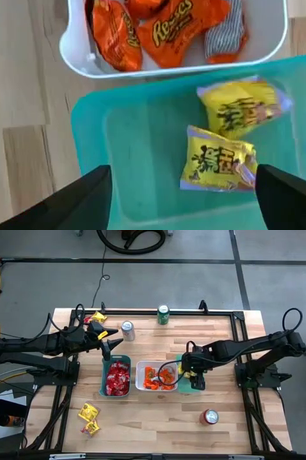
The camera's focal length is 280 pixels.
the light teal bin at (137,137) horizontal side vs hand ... left
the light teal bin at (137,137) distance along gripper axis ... 5 inches
